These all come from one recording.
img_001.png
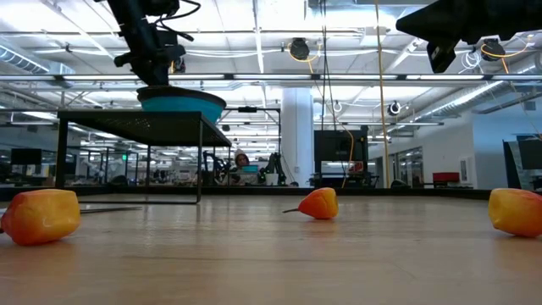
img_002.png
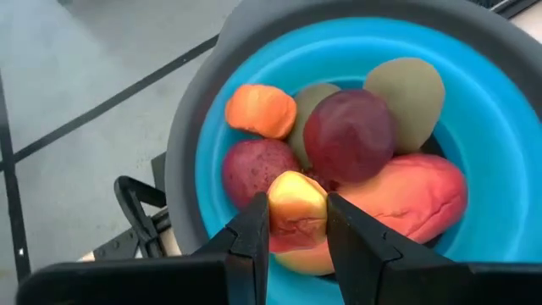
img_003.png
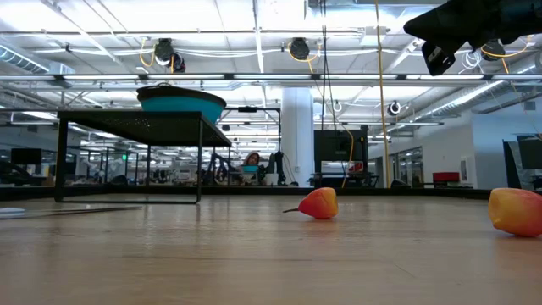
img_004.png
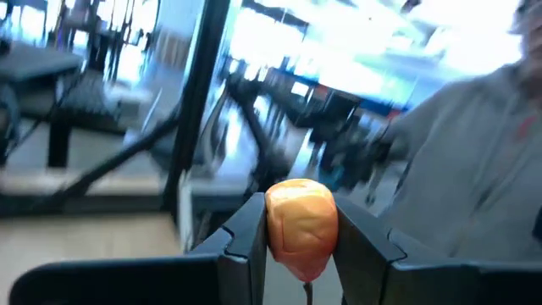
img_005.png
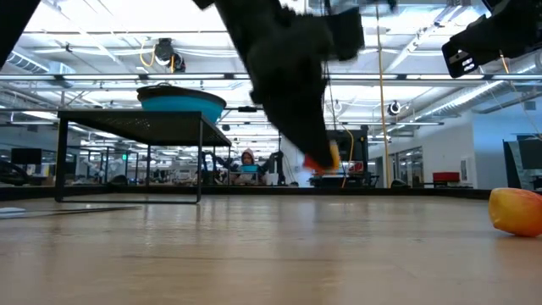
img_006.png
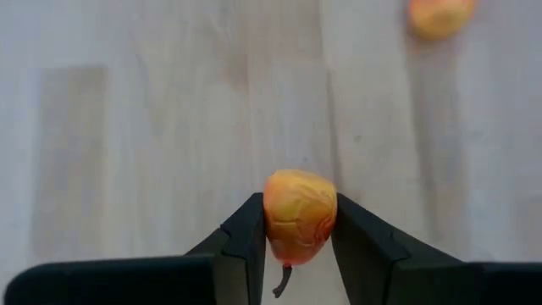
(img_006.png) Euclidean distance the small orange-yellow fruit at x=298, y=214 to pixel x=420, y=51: 12.9 cm.
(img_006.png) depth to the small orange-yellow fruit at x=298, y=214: 8.8 cm.
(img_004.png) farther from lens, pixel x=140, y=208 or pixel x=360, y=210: Pixel x=140, y=208.
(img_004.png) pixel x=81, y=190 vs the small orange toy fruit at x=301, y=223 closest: The small orange toy fruit at x=301, y=223.
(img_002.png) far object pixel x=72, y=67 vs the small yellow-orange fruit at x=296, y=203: Pixel x=72, y=67.
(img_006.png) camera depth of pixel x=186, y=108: 16.7 cm.
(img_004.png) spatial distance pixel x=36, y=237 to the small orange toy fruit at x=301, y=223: 55.7 cm.
